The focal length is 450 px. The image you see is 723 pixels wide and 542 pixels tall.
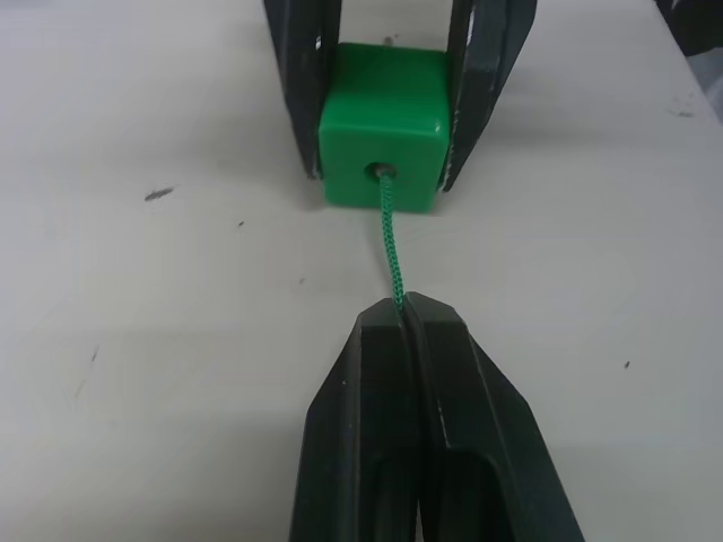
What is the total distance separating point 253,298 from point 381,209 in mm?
39

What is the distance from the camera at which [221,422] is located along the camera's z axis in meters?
0.088

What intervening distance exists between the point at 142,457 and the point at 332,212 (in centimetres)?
6.9

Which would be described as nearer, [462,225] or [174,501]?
[174,501]

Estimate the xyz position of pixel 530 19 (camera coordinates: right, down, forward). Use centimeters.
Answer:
(3.4, -5.1, 8.9)

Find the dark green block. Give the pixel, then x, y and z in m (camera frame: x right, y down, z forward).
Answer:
[382,124], at (0.004, -0.030, 0.092)

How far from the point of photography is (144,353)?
0.096 meters

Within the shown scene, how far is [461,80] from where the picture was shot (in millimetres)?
91

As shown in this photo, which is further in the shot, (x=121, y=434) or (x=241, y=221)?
(x=241, y=221)

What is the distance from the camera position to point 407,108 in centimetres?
9.3

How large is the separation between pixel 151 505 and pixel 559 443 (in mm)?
77

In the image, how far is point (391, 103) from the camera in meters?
0.094

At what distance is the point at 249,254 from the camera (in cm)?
10.9

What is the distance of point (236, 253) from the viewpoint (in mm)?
109

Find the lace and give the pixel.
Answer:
[391, 243]

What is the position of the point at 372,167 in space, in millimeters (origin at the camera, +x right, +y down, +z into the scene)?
(2, -23, 101)

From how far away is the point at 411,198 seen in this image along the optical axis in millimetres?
109

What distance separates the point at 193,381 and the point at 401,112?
71 mm
